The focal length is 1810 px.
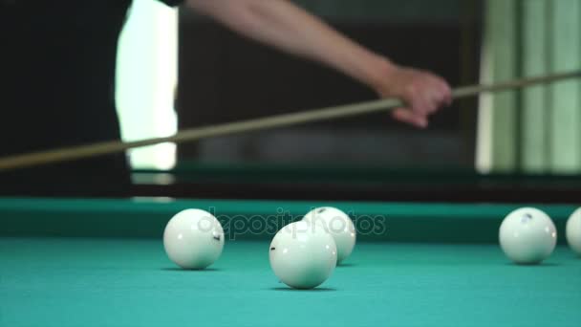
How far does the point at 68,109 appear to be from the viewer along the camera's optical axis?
7314 mm

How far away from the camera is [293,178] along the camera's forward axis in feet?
44.1

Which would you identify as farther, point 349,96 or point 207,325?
point 349,96

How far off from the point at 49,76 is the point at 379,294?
11.2 ft

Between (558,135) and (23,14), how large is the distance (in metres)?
10.7

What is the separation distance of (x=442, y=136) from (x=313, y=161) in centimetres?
136

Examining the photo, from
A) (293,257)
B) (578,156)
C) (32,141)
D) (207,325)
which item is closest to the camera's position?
(207,325)

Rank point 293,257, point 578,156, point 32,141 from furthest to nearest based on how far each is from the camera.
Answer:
point 578,156, point 32,141, point 293,257

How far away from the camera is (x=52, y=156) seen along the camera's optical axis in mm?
6472

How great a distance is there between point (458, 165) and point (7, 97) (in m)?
11.5

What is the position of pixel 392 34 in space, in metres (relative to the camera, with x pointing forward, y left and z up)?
(18.52, -1.04, 1.31)

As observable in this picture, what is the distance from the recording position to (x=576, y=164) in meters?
17.3

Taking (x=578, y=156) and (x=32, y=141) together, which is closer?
(x=32, y=141)

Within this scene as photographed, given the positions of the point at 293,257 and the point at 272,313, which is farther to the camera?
the point at 293,257

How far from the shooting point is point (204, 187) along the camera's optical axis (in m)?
12.6

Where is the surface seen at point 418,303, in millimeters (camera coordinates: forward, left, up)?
(3917, -276, -303)

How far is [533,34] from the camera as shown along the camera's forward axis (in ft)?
56.8

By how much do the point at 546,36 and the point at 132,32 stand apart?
4.09 metres

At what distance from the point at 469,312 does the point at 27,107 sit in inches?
154

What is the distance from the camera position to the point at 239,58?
18.5 metres

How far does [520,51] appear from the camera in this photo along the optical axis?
57.3 feet

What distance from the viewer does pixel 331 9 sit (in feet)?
60.7

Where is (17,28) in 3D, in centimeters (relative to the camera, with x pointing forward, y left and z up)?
(727, 109, 54)
